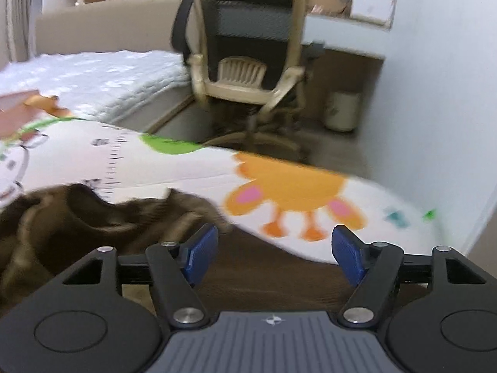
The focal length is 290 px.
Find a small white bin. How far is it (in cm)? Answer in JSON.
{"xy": [341, 111], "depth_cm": 191.0}
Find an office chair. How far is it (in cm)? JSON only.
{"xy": [246, 55], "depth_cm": 111.9}
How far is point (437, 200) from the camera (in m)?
0.752
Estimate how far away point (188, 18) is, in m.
1.048
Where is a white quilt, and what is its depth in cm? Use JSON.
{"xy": [88, 78], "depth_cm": 89.3}
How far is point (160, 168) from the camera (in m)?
0.387
